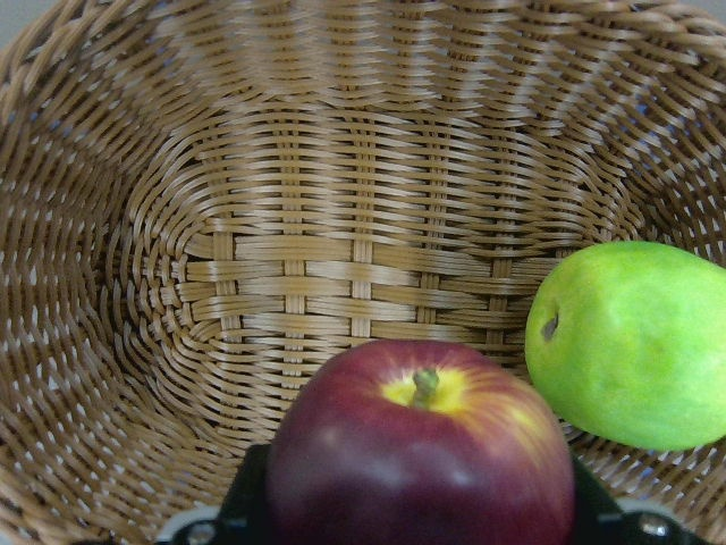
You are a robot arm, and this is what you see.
Question: Is the dark red apple at pixel column 420, row 455 less than 24 cm from the camera? Write 1 for yes and 0 for no.
Answer: 1

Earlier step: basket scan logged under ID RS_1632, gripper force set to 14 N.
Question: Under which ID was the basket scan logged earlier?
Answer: The basket scan was logged under ID RS_1632.

Question: How far away from the viewer does the point at column 395, row 514 sit in centimeters?
Answer: 12.5

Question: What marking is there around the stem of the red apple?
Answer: There is a yellow patch around the stem, with streaks fading into the red.

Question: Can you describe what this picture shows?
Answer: A robot's gripper is at a dark red apple in or above a woven wicker basket, with a green fruit lying on the right.

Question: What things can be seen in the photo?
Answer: A woven basket, a dark red apple, a green fruit and part of a black gripper are in view.

Question: distance from camera to the point at pixel column 630, row 342 in centimeters?
Answer: 17.9

